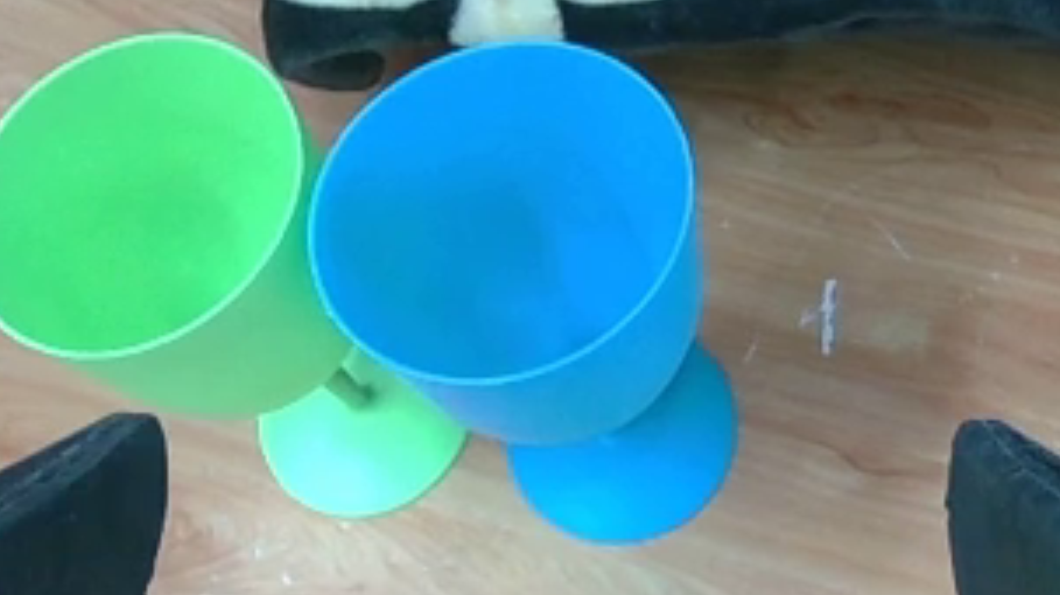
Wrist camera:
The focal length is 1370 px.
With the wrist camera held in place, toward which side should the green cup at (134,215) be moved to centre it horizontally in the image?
right
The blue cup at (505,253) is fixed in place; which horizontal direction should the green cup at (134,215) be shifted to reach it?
right
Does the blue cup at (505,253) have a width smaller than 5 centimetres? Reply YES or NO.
NO
